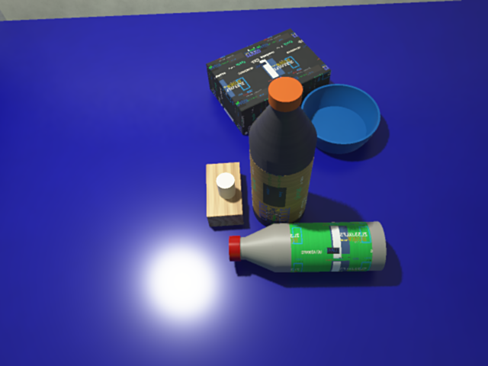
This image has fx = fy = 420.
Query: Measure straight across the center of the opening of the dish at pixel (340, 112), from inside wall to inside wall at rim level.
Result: Roughly 4.1 in.
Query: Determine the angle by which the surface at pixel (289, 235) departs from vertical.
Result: Roughly 83°.
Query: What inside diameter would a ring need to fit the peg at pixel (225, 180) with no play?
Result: Roughly 0.9 in.
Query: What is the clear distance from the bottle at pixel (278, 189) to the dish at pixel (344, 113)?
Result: Roughly 2.6 in.
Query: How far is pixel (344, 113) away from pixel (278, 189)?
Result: Roughly 9.4 in.
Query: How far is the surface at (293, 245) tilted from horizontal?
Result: Roughly 19°.
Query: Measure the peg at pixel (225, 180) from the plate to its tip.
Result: Roughly 1.1 in.
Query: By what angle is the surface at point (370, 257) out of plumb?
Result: Roughly 41°.
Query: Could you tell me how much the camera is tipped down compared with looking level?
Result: Roughly 59°.
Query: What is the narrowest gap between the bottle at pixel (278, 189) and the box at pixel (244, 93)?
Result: Roughly 3.7 in.
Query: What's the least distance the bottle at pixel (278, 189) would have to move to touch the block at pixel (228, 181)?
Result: Roughly 0.5 in.
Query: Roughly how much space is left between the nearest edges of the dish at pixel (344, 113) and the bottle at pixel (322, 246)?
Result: Roughly 4.5 in.
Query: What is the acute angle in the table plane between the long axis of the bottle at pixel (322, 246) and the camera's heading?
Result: Roughly 86°.
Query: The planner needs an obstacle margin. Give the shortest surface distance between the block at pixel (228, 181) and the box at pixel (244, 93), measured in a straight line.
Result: Roughly 2.6 in.
